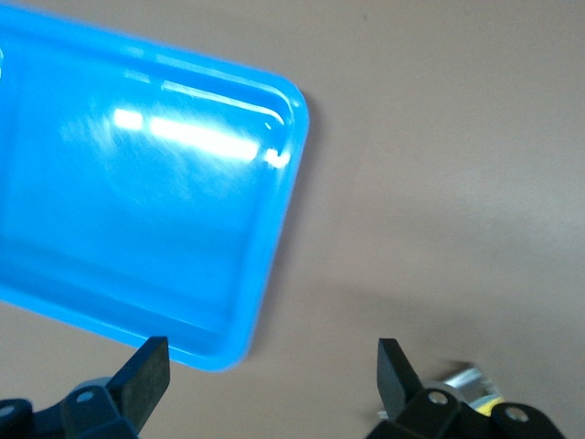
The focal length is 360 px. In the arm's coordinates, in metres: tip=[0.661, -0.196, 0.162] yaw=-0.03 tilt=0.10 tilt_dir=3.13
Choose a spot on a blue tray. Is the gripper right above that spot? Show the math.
Blue tray: pixel (151, 155)
Going straight down, the gripper lands at: (303, 274)
Gap right in the image ≈ -0.139 m
Gap up in the image ≈ 0.112 m
Image right, in the arm's axes = (cos(yaw), sin(yaw)) = (cos(-0.03), sin(-0.03)) = (1.000, -0.030)
Image up, in the arm's axes = (-sin(yaw), cos(yaw)) = (0.030, 1.000)
Move = gap right × image right + gap up × image up = -0.139 × (1.000, -0.030) + 0.112 × (0.030, 1.000) = (-0.136, 0.116) m
Goal = tip + move = (0.661, -0.196) + (-0.136, 0.116) = (0.525, -0.080) m
Distance to move = √((-0.136)² + 0.116²) = 0.179 m
Lined up (within 0.02 m)? 0.179 ≥ 0.02, so no
